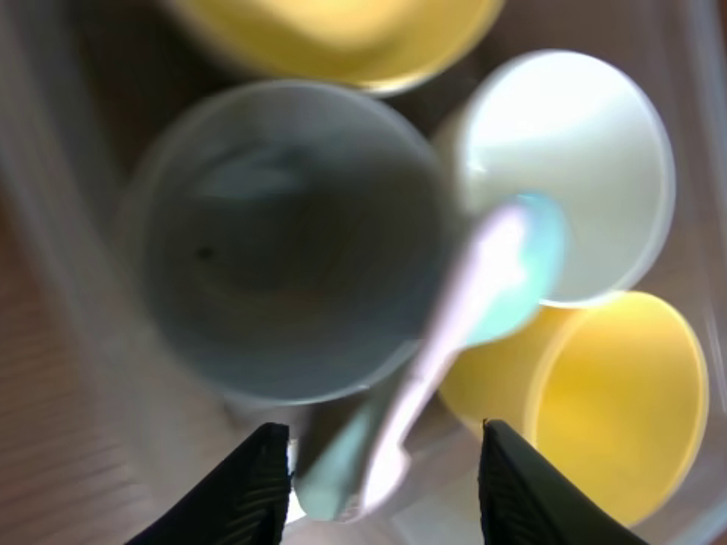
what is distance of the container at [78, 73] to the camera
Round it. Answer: 17cm.
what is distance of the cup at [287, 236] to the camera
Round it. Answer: 19cm.
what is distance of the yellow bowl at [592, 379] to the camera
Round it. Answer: 20cm.
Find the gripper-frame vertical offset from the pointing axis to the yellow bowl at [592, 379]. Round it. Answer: 5cm down.
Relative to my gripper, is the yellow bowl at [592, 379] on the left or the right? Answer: Right.
